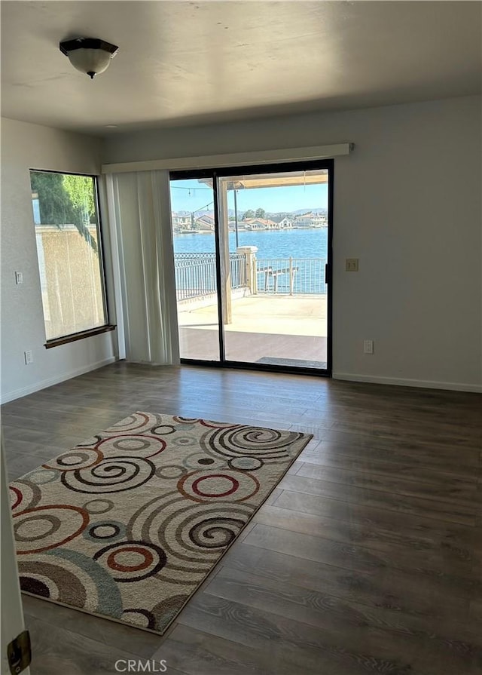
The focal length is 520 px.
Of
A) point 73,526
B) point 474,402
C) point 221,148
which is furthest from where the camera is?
point 221,148

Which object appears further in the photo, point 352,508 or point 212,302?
point 212,302

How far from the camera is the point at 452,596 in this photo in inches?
81.6

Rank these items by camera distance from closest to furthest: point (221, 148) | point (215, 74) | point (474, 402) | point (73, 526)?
point (73, 526) → point (215, 74) → point (474, 402) → point (221, 148)

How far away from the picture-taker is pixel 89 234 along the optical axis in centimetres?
570

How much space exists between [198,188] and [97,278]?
1.53 m

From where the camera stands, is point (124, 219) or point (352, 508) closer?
point (352, 508)

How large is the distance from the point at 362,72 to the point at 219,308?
9.35 ft

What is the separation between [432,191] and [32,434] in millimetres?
3813

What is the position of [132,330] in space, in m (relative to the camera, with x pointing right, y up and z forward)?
(-1.26, 0.08, 5.98)

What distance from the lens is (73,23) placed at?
2.49 m

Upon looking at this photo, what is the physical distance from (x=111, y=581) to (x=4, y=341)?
3028 mm

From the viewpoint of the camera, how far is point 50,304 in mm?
5227

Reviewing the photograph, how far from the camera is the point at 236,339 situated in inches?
234

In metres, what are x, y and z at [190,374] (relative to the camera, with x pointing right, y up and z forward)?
(-0.53, -0.39, 5.43)

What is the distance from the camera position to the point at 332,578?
2.20m

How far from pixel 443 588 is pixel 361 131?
380cm

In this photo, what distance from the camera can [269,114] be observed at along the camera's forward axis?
465 cm

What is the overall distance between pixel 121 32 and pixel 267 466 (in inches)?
100

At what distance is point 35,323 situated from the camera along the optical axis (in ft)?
16.3

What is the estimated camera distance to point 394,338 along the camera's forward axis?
481 cm

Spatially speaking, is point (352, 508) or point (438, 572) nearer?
point (438, 572)

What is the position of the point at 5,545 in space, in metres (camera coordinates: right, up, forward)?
(-0.34, -0.30, 0.75)
